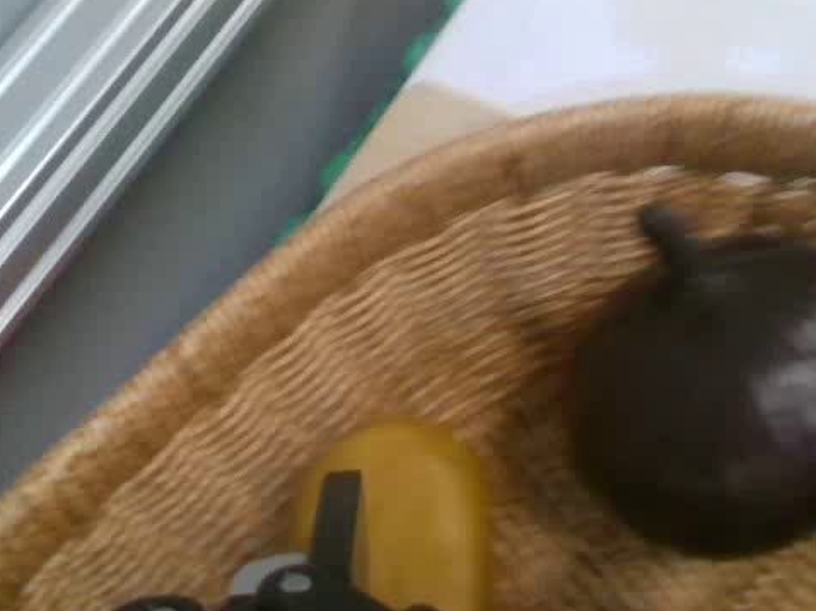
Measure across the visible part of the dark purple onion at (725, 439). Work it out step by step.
Physical span ≈ 8.0 cm
Opposite edges: (702, 555), (768, 234)
Apparent span = √((768 − 702)² + (555 − 234)²) = 328 px
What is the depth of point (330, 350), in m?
0.270
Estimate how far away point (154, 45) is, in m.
0.480
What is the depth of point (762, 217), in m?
0.268
